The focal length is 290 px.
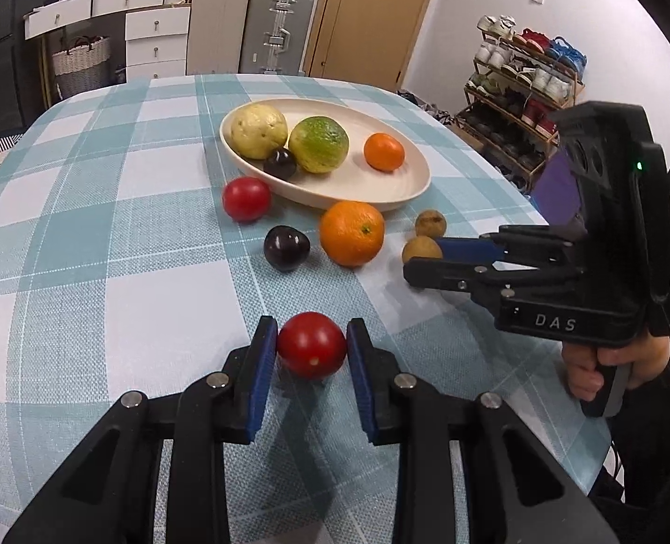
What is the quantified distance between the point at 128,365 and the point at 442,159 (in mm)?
394

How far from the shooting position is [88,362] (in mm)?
98

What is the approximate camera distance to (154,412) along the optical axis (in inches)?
2.55

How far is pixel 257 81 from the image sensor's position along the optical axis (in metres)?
0.387

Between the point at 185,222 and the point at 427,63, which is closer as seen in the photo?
the point at 185,222

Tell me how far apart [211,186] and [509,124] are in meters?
1.869

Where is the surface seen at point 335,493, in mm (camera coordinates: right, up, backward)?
(3, -99, -101)

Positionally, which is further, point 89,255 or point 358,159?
point 358,159

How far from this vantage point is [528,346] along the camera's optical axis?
183 millimetres

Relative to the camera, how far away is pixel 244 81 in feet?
1.234

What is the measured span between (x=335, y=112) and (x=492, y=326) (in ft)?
0.924

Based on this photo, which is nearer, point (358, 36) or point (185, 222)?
point (185, 222)

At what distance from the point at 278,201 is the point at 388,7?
2386mm

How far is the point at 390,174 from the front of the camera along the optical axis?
269 millimetres

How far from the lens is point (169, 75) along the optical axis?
42.24 inches

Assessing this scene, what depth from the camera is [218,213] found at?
0.604ft

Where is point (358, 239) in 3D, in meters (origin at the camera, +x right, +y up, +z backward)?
(0.014, 0.018, -0.163)

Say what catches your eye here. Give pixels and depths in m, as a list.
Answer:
- brown fruit (421, 250): 0.182 m
- shoe rack (526, 97): 1.161 m
- red tomato (311, 351): 0.113 m
- dark plum (287, 248): 0.156 m
